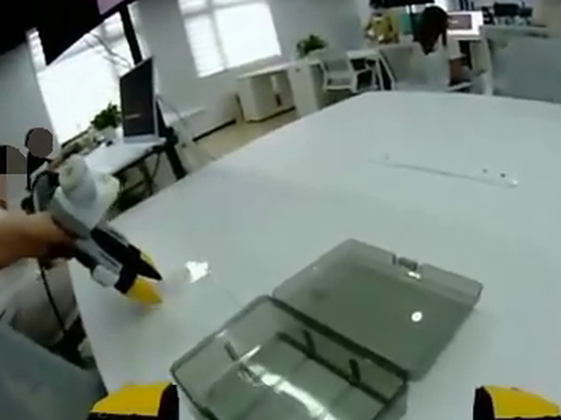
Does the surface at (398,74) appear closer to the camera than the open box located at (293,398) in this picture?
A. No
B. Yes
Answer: A
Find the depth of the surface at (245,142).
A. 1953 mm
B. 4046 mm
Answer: B
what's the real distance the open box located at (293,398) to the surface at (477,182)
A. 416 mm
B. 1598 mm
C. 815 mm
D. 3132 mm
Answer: A
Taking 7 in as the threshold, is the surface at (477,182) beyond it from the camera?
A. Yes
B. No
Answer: A
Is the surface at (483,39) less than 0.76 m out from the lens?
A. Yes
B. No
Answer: B
